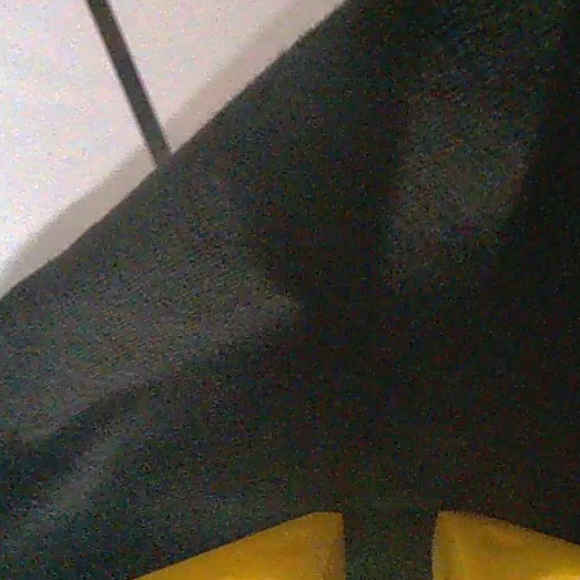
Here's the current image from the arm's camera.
Work out how much the end effector should move sideways and vertically to point at the black cloth at (x=513, y=257).
A: right 0.014 m; down 0.046 m
B: right 0.014 m; up 0.046 m
B: right 0.014 m; up 0.046 m
